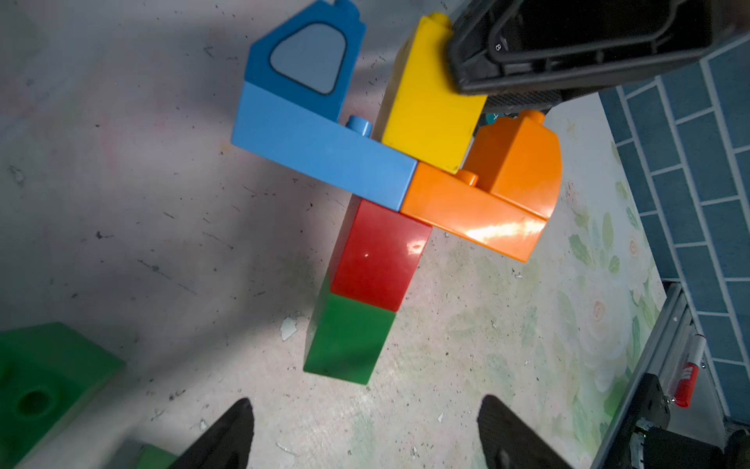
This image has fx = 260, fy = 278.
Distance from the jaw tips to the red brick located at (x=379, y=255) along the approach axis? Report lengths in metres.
Looks like 0.029 m.
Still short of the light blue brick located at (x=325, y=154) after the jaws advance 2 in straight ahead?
No
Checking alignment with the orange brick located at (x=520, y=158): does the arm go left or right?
right
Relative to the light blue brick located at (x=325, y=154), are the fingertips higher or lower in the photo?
The fingertips are lower in the photo.
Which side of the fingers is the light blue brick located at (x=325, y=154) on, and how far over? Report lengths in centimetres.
1.4 cm to the left, roughly.
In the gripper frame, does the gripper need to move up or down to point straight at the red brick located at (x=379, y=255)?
It's up.
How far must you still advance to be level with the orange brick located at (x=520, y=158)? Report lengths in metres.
About 0.041 m.
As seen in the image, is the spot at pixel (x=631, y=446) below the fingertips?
Yes.
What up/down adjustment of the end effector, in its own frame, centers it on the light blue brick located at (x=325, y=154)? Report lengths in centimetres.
The gripper should go 7.5 cm up.
